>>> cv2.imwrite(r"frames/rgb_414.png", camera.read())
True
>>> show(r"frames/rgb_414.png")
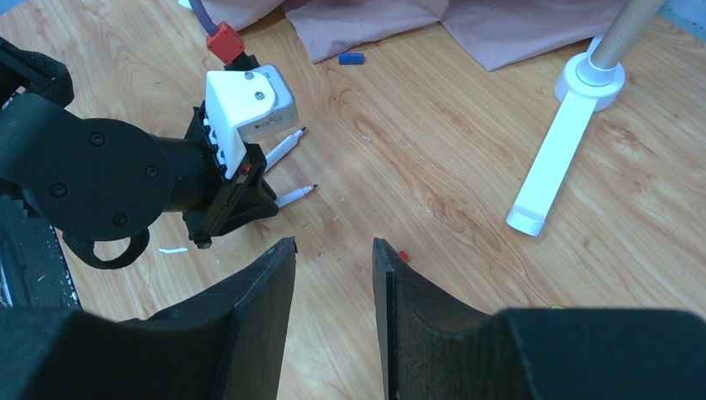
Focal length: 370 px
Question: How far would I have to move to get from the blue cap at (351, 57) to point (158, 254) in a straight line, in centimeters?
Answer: Around 31.5 cm

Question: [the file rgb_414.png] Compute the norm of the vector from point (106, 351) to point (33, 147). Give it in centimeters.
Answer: Around 15.7 cm

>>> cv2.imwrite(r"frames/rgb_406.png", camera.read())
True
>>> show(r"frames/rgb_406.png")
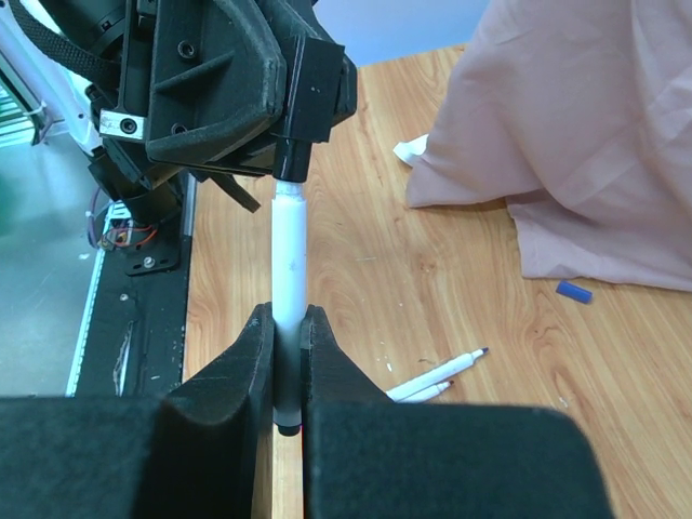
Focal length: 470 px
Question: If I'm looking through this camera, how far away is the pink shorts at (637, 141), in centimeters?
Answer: Around 39.6 cm

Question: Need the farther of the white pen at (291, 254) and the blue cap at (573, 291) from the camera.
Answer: The blue cap

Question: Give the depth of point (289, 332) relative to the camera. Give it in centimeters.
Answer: Around 11.5 cm

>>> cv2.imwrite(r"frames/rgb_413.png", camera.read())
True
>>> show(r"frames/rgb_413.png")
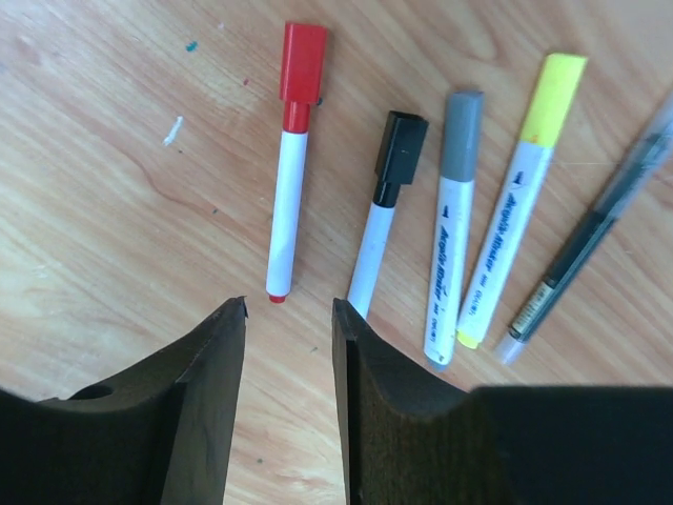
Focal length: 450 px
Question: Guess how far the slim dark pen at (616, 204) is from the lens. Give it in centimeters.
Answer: Around 18.4 cm

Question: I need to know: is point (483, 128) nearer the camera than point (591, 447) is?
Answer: Nope

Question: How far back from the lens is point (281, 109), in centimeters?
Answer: Around 15.7 cm

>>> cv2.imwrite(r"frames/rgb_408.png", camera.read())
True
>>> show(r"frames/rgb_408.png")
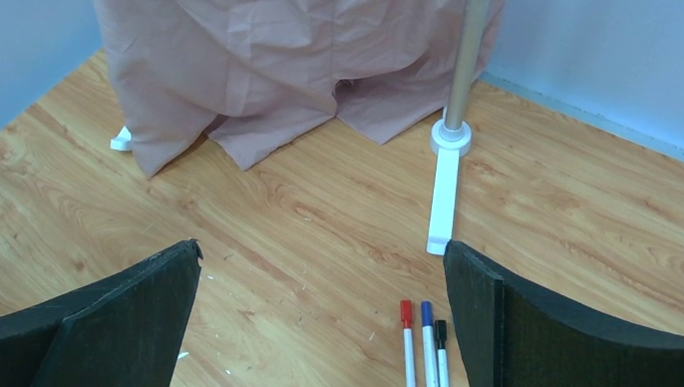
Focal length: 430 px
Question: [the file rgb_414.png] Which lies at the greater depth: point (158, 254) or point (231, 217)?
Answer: Point (158, 254)

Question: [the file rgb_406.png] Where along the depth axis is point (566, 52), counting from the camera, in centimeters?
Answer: Around 35.9 cm

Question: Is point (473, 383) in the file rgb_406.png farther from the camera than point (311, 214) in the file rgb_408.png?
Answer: Nope

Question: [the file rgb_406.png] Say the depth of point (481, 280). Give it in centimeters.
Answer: Around 49.6 cm

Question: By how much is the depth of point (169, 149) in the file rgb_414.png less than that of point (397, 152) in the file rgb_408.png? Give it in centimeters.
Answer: 38.7 cm

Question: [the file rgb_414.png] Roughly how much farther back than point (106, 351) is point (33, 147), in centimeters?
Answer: Around 11.0 cm

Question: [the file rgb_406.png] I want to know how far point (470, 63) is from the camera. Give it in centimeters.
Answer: Around 38.6 cm

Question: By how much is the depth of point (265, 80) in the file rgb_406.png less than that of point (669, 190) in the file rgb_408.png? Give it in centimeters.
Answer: 46.0 cm

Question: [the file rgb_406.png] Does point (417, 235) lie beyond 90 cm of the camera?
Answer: Nope

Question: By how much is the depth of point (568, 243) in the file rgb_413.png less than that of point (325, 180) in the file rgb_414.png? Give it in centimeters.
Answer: 19.9 cm

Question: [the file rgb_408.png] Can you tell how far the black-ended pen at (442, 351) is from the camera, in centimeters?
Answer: Around 48.9 cm

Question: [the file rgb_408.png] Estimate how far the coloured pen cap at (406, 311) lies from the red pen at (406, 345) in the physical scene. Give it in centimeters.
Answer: Around 3.9 cm

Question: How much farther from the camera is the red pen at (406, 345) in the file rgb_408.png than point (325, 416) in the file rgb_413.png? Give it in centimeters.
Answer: 26.4 cm

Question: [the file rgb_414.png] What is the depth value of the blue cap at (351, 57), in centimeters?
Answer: Around 44.2 cm

